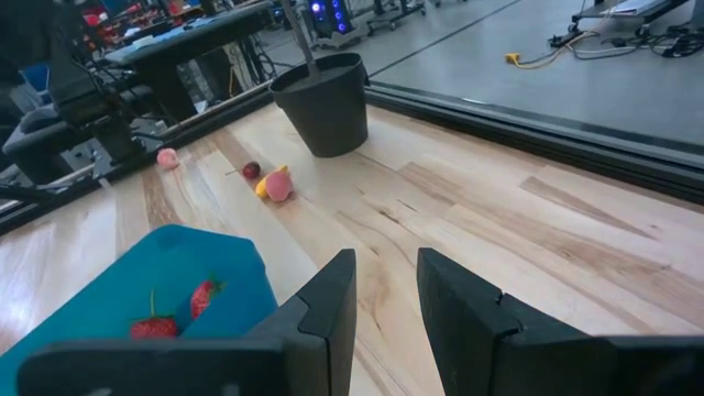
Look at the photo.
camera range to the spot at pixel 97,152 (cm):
71.5
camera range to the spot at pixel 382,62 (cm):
359.6
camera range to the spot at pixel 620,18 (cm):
244.1
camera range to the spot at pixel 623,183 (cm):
28.5
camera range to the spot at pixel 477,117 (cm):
40.2
